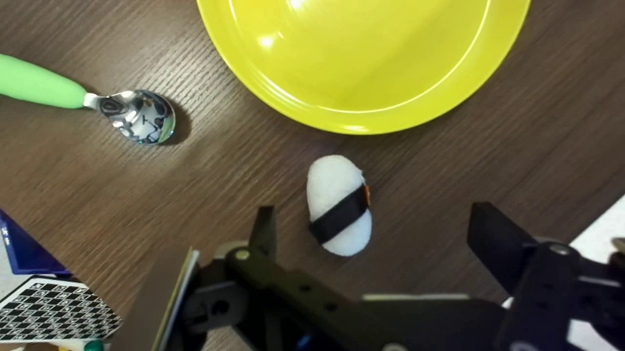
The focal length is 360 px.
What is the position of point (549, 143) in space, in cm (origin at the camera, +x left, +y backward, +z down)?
(-14.3, -21.8, -2.0)

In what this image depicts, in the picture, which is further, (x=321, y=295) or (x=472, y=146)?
(x=472, y=146)

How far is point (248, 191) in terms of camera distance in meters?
0.21

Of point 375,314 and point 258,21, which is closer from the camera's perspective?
point 375,314

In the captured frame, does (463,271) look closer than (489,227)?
No

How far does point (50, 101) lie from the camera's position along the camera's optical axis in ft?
0.62

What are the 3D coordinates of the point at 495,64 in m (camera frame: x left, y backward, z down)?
(-0.098, -0.193, -0.061)

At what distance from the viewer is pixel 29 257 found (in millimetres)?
563

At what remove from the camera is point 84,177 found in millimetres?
208

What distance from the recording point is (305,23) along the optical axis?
0.660 ft

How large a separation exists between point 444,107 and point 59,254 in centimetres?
23.9

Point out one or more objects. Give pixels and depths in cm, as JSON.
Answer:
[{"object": "green handle", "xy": [42, 83], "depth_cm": 18.5}, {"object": "white ball", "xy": [334, 183], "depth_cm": 18.7}, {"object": "yellow plate", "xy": [361, 120], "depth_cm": 20.1}]

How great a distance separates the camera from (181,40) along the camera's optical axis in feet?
0.66

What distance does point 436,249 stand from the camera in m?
0.22

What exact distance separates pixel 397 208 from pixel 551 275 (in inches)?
4.72

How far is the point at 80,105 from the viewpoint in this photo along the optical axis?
194mm

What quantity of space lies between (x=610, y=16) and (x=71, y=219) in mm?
340
